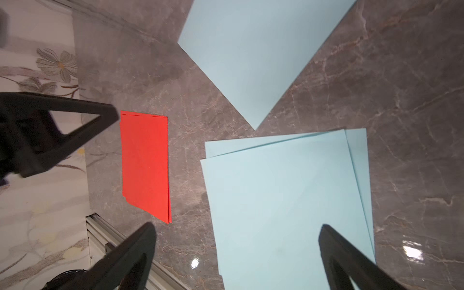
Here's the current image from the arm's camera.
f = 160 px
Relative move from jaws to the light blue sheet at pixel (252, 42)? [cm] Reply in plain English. 1.8 cm to the right, 9.8 cm up and 15.5 cm forward in the hand's frame.
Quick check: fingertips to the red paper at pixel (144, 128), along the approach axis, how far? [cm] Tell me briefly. 25.2 cm or so.
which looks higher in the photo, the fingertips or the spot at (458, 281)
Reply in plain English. In the photo, the fingertips appear higher than the spot at (458, 281).
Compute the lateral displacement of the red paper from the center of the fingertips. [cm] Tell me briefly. Probably 19.3 cm to the left.
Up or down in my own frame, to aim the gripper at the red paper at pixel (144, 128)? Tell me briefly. It's down in the gripper's frame.
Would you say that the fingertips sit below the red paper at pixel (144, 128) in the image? Yes.
